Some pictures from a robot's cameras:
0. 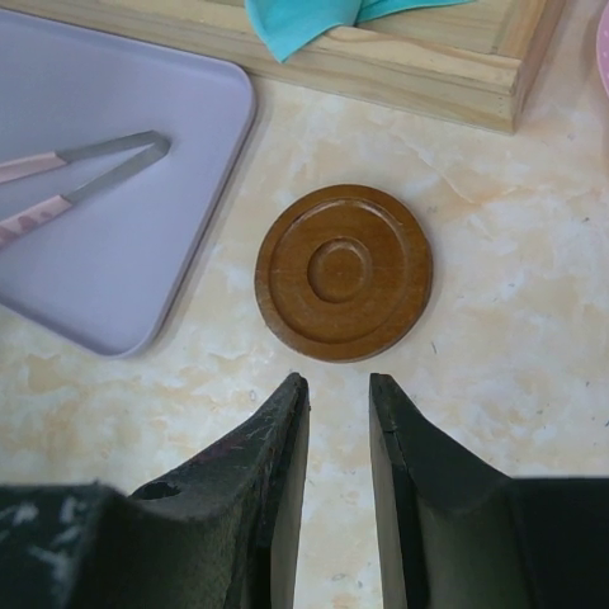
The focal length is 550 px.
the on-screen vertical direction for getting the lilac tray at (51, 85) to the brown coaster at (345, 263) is down
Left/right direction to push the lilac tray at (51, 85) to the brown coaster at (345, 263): right.
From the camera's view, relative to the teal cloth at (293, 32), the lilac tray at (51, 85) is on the left.
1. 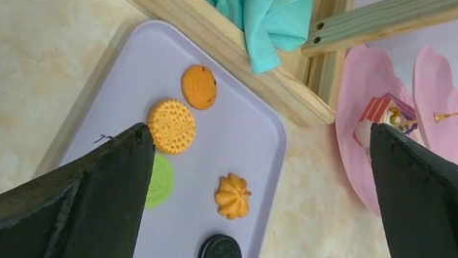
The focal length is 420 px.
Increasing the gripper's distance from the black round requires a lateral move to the right.
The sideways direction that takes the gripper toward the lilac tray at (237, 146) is left.
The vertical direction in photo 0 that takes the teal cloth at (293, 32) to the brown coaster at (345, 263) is down.
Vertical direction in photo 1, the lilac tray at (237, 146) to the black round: down.
